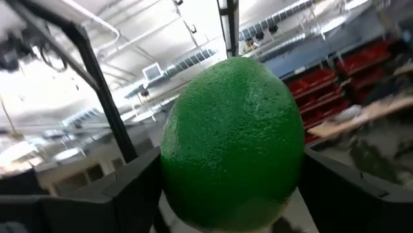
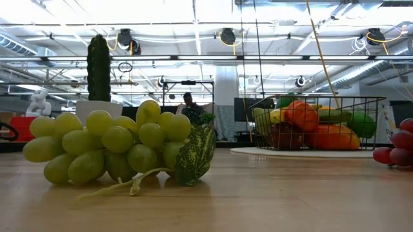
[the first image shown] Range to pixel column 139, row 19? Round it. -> Along the camera's viewing axis, pixel column 139, row 19 is 2.9 metres out.
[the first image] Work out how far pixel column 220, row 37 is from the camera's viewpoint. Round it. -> Relative to the camera, pixel column 220, row 37 sits at a depth of 4.1 metres.
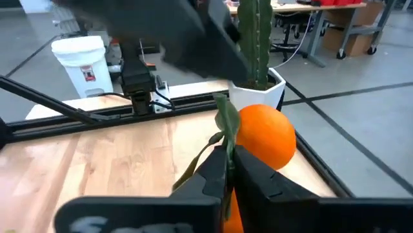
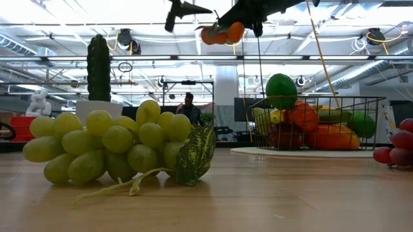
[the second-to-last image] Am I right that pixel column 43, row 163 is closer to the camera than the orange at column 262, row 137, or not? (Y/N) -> N.
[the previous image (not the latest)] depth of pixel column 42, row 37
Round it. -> As far as I can tell, pixel column 42, row 37 is 4.0 metres from the camera.
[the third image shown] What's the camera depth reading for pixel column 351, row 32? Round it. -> Relative to the camera, pixel column 351, row 32 sits at a depth of 2.8 metres.
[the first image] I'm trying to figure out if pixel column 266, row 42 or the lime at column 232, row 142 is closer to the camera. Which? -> Out of pixel column 266, row 42 and the lime at column 232, row 142, closest to the camera is the lime at column 232, row 142.
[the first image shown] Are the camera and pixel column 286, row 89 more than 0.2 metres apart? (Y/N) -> N.
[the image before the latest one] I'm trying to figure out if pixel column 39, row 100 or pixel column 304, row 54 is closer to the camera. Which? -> When pixel column 39, row 100 and pixel column 304, row 54 are compared by distance to the camera, the closer is pixel column 39, row 100.
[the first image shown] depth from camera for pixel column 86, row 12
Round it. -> Pixel column 86, row 12 has a depth from the camera of 2.3 metres.
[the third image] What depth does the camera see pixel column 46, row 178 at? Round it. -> The camera sees pixel column 46, row 178 at a depth of 0.5 metres.
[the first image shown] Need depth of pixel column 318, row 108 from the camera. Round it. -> From the lens, pixel column 318, row 108 is about 4.1 metres away.
